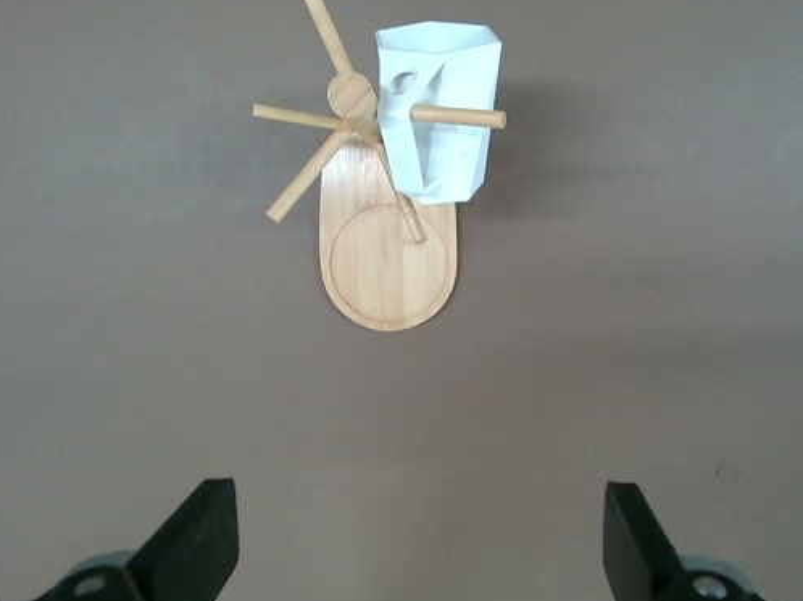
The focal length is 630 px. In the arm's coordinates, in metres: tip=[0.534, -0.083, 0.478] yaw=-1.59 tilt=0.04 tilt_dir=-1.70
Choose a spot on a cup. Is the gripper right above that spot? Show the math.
Cup: at (452, 163)
Spot straight below the gripper: (432, 302)
Gap right in the picture ~ 0.017 m
Gap up in the picture ~ 0.118 m
Picture right, in the arm's axes = (cos(yaw), sin(yaw)) = (cos(-1.59), sin(-1.59)) = (-0.019, -1.000)
Picture up, in the arm's axes = (-sin(yaw), cos(yaw)) = (1.000, -0.019)
Move = gap right * picture right + gap up * picture up = 0.017 * (-0.019, -1.000) + 0.118 * (1.000, -0.019) = (0.118, -0.019) m
New position = tip + move = (0.534, -0.083) + (0.118, -0.019) = (0.652, -0.102) m
Length of the move = sqrt(0.118**2 + (-0.019)**2) = 0.120 m
Lined up (within 0.02 m)? 0.120 >= 0.02, so no
